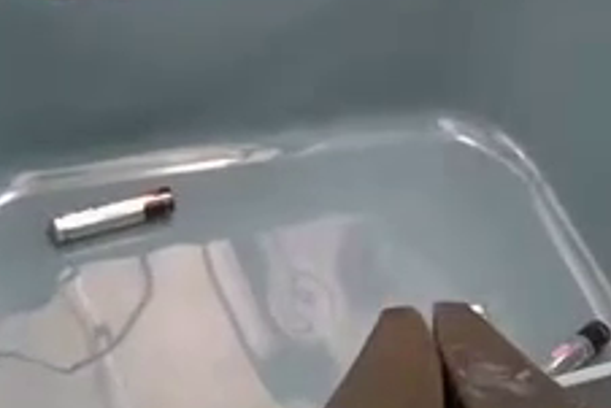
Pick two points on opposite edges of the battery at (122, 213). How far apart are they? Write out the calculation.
True size ≈ 4.6 cm
Endpoints: (48, 234), (173, 200)
Size in pixels = √((173 − 48)² + (234 − 200)²) = 130 px
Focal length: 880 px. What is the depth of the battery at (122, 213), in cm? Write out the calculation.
Distance from the camera = focal length × true size ÷ size in pixels = 880 × 4.6 ÷ 130 = 31.1 cm
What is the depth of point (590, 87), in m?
0.350
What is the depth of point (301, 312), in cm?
31.5
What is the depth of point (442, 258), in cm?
34.3
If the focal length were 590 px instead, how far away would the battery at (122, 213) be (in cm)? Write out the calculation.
Distance from the camera = focal length × true size ÷ size in pixels = 590 × 4.6 ÷ 130 = 20.9 cm
